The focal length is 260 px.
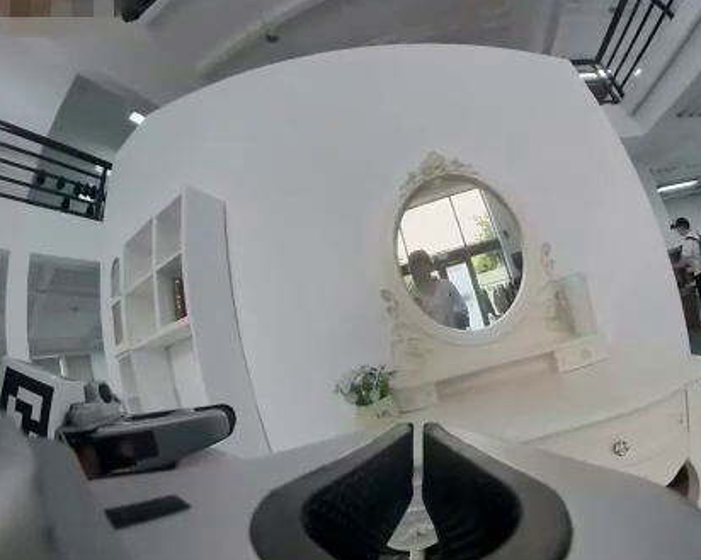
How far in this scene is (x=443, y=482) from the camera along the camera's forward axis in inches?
2.99

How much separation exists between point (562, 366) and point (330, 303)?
0.83 metres

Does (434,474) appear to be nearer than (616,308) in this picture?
Yes

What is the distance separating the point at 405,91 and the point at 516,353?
3.870ft

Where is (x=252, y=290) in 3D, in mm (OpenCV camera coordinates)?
(-457, 43, 1223)

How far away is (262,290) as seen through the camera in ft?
3.91

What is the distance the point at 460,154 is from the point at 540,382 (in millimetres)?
848

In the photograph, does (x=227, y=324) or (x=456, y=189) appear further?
(x=227, y=324)

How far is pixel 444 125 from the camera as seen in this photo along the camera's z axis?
0.91 metres

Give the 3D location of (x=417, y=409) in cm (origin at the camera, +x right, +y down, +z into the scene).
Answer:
(19.0, 39.4, 70.4)

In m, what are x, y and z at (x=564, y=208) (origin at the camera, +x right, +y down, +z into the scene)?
(0.719, -0.273, 0.684)

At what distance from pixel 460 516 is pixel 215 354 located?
1217 mm

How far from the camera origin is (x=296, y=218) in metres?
1.14

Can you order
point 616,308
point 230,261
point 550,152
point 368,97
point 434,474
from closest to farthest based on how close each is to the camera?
point 434,474, point 616,308, point 550,152, point 368,97, point 230,261

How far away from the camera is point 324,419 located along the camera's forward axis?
3.225 ft

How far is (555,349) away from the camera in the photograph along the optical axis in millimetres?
558

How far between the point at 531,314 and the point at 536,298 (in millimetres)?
55

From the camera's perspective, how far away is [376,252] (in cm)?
94.7

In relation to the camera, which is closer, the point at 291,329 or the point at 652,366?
the point at 652,366

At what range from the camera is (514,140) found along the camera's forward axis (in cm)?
78.4

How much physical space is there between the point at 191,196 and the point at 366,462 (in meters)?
1.47

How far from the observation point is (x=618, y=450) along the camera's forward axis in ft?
0.82

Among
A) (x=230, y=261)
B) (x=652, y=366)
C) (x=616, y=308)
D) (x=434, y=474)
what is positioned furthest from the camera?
(x=230, y=261)
